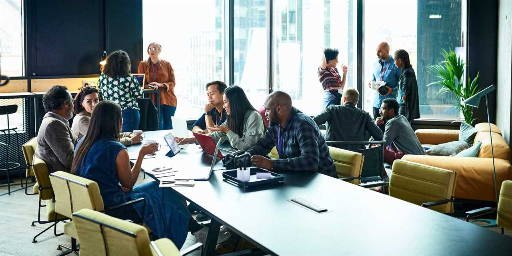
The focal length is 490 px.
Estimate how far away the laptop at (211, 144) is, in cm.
415.6
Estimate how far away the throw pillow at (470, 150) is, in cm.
514.1
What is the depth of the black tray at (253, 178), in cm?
302.5
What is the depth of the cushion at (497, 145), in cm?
487.1
